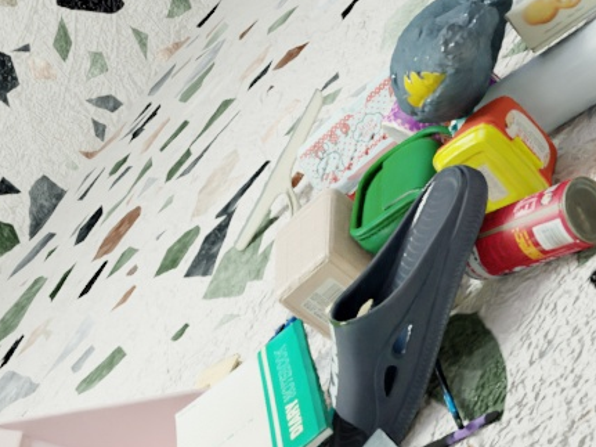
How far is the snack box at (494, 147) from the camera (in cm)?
108.7
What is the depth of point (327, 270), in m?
1.18
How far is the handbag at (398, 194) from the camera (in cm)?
120.4
